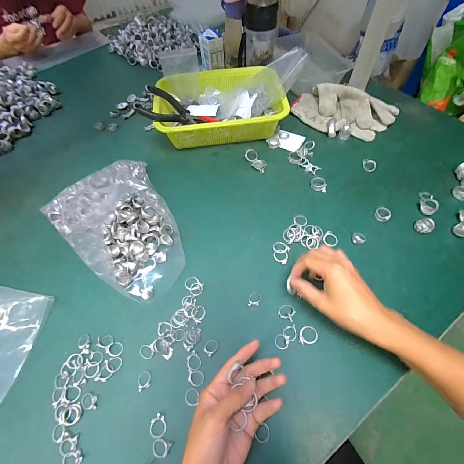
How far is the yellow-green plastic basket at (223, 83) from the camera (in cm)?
57.6
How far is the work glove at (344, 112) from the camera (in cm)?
58.4
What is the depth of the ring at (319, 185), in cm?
48.8
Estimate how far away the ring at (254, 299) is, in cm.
38.1
